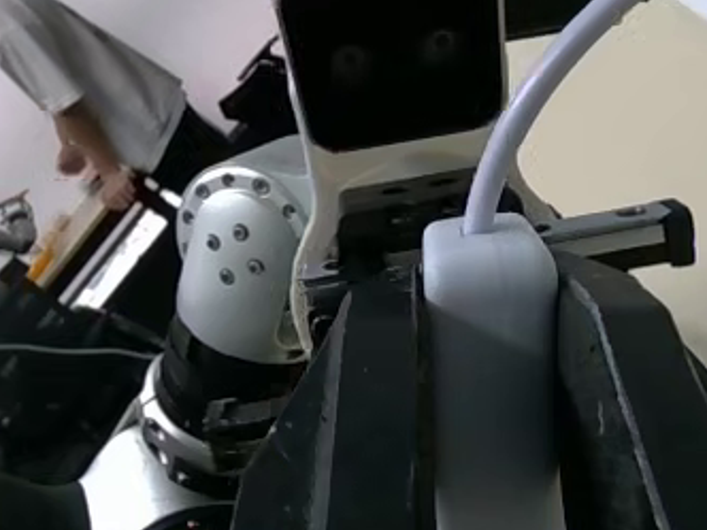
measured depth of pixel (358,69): 160 millimeters.
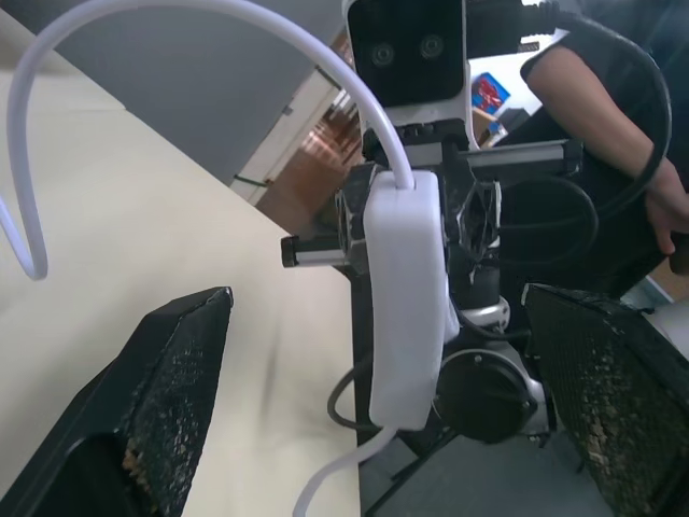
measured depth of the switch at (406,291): 87 millimeters.
